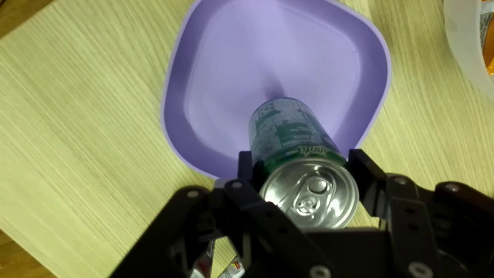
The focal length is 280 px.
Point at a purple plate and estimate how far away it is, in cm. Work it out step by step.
Location: (264, 49)
Endpoints: (164, 88), (388, 88)
Span in pixels = 388 − 164 = 224 px
Physical span ≈ 19.1 cm
Distance = focal length × physical span / span in pixels = 280 × 19.1 / 224 = 23.9 cm
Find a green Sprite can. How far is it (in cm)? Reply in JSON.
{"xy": [309, 186], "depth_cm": 14.6}
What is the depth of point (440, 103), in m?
0.279
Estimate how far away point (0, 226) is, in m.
0.339
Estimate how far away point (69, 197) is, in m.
0.322
